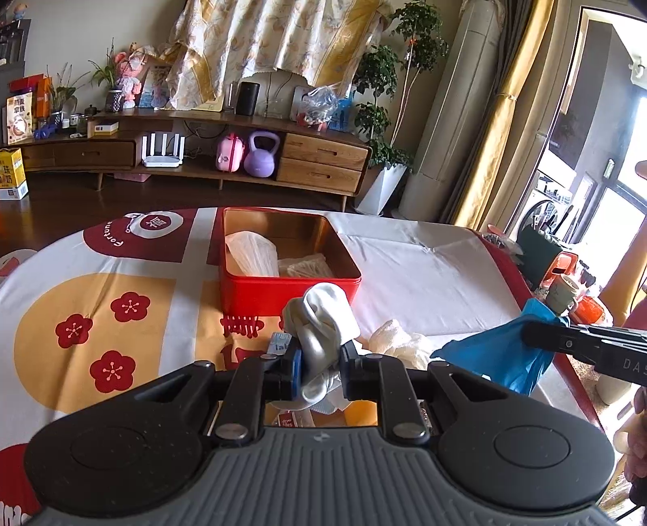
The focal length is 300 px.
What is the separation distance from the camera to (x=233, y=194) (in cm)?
176.1

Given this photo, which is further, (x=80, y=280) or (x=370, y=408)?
(x=80, y=280)

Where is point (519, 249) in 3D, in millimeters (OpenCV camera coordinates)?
(530, -52, 679)

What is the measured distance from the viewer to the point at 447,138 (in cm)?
166.5

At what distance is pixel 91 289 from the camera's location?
12.84 inches

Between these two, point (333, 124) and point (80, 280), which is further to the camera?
point (333, 124)

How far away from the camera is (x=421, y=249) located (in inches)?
26.12

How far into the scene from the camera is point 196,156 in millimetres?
1717

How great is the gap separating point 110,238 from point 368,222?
0.55 meters

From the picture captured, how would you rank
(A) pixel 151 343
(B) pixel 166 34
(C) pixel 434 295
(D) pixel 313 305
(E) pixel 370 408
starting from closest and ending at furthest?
(D) pixel 313 305 → (E) pixel 370 408 → (A) pixel 151 343 → (C) pixel 434 295 → (B) pixel 166 34

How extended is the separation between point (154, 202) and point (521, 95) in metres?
2.29

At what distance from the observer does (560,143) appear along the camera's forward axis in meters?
1.40

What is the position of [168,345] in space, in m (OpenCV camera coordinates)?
(-0.170, 0.086, 0.303)

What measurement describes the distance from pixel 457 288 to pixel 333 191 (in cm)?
134.3

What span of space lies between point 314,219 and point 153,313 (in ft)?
1.02

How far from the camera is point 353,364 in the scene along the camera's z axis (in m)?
0.11

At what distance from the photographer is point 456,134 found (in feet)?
5.32

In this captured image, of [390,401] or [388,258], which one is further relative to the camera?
[388,258]

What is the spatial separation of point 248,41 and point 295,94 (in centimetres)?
48.3

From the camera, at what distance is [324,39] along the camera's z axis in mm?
1416

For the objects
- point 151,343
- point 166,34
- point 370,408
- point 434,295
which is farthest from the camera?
point 166,34

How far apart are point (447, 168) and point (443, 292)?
151.2 cm

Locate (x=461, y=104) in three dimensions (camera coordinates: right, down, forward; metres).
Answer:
(0.873, -1.018, 1.519)
